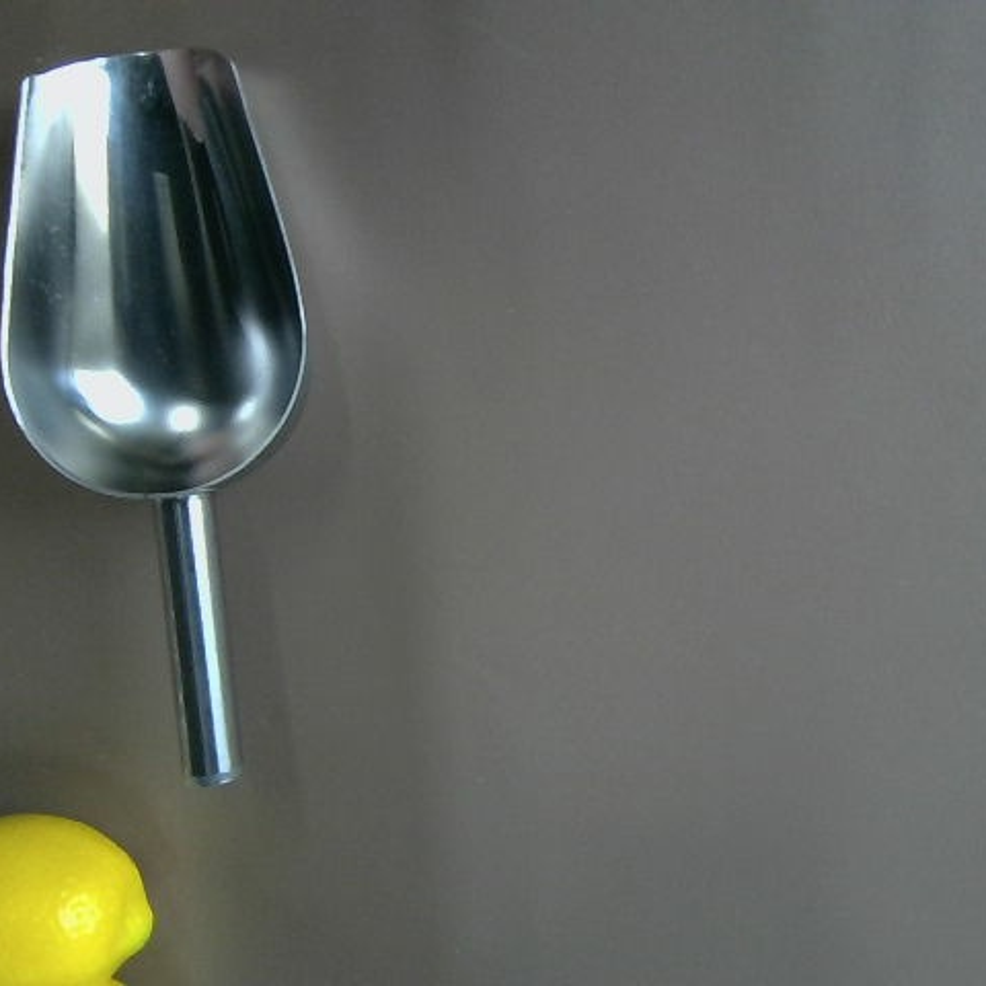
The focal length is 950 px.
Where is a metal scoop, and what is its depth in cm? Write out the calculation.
Position in the image: (155, 337)
Opposite edges: (15, 416), (290, 416)
Size in pixels = 290 − 15 = 275 px
Actual size ≈ 8.7 cm
Depth = focal length × actual size ÷ size in pixels = 950 × 8.7 ÷ 275 = 30.1 cm
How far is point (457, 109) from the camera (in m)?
0.323
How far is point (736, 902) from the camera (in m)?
0.382
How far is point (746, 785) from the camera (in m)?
0.372
